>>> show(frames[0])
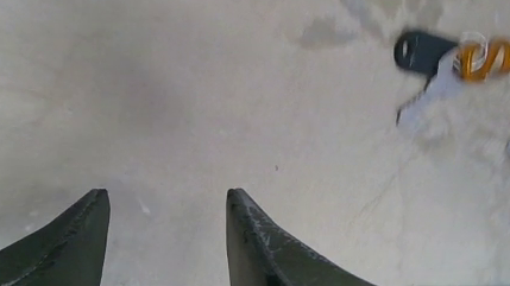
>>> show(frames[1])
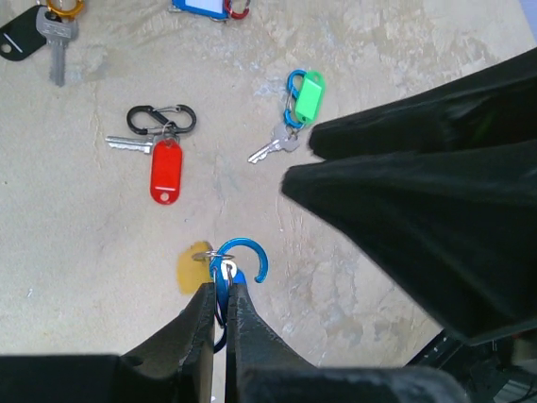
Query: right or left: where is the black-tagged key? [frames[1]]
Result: left
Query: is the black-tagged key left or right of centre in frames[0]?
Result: right
